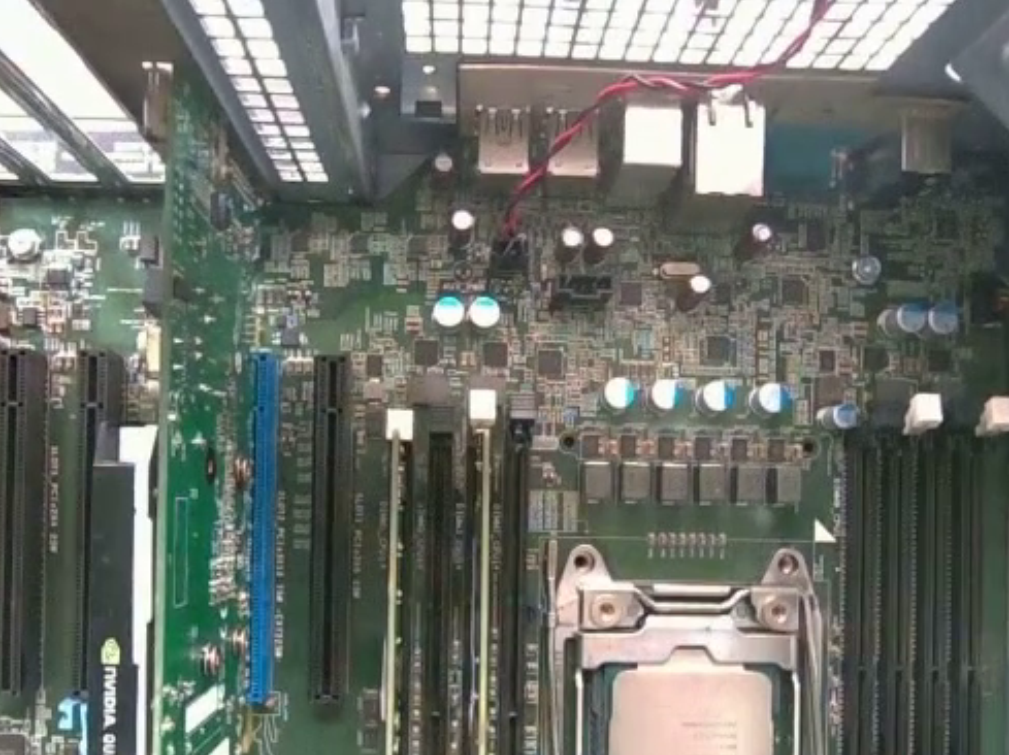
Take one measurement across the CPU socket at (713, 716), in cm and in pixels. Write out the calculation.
Actual span ~ 7.4 cm
Edge pixels: (547, 716), (822, 716)
Span in pixels = 822 - 547 = 275 px
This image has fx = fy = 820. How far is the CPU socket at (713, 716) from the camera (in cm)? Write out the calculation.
Distance from the camera = focal length * actual span / span in pixels = 820 * 7.4 / 275 = 22.1 cm
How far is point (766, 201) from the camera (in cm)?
22.4
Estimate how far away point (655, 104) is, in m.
0.195
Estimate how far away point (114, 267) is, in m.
0.218
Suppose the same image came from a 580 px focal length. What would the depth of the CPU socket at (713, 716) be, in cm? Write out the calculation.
Distance from the camera = focal length * actual span / span in pixels = 580 * 7.4 / 275 = 15.6 cm
